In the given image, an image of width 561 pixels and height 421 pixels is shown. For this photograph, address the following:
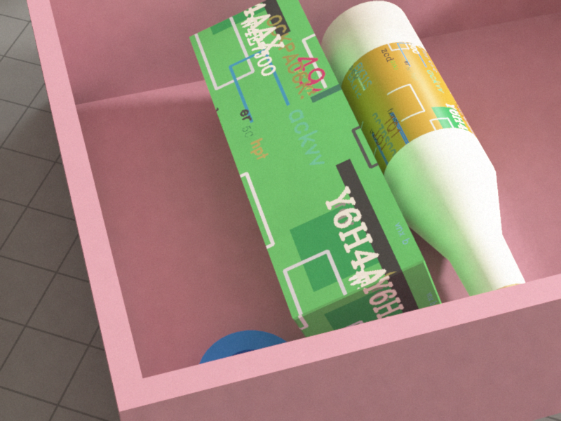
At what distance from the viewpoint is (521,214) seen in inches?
23.59

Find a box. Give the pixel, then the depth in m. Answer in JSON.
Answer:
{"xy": [310, 172], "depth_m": 0.507}

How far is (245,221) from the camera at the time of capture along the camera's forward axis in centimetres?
59.1

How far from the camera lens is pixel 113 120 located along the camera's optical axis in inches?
25.19

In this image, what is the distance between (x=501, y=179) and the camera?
24.26 inches

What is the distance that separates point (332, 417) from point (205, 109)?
0.269 m

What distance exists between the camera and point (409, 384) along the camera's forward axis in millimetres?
440

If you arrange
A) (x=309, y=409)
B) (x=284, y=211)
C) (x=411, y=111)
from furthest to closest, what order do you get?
(x=411, y=111), (x=284, y=211), (x=309, y=409)

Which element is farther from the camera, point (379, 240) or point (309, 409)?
point (379, 240)

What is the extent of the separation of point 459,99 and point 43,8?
28.0 centimetres

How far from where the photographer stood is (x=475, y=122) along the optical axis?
2.122 ft

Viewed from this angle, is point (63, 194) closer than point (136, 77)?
Yes

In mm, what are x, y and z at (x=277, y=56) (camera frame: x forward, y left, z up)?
(557, 2, 86)

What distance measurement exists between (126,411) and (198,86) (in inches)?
12.61

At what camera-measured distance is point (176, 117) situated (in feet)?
2.109

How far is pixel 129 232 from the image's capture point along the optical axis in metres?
0.583

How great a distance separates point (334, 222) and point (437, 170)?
0.087 m

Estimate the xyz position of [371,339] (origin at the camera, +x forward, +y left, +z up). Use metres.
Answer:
(0.405, -0.037, -0.053)
